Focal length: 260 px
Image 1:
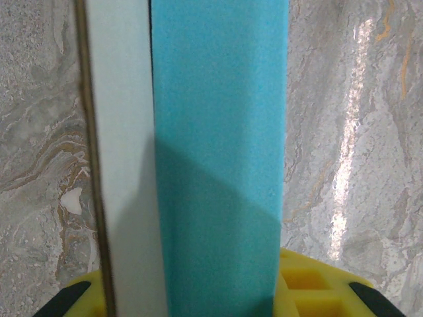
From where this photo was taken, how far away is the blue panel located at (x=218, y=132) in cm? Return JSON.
{"estimate_cm": 5.4}
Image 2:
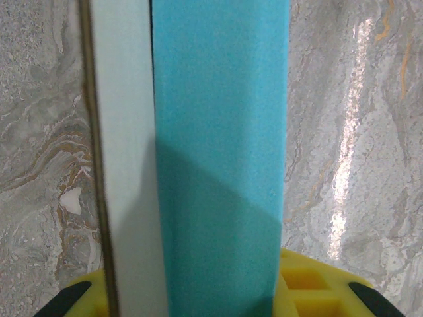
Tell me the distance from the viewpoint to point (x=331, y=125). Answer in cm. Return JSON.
{"estimate_cm": 17.5}
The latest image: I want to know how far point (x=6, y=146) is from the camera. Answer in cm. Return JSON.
{"estimate_cm": 19.7}
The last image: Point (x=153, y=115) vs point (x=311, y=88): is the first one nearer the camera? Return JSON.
{"estimate": true}
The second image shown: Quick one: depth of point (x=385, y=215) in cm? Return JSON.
{"estimate_cm": 17.9}
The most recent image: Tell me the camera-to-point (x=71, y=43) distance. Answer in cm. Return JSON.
{"estimate_cm": 18.3}
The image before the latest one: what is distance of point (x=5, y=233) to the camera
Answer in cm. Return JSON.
{"estimate_cm": 20.7}
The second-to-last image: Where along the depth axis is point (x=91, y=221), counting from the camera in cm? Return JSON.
{"estimate_cm": 20.0}
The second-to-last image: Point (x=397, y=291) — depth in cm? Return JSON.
{"estimate_cm": 18.5}
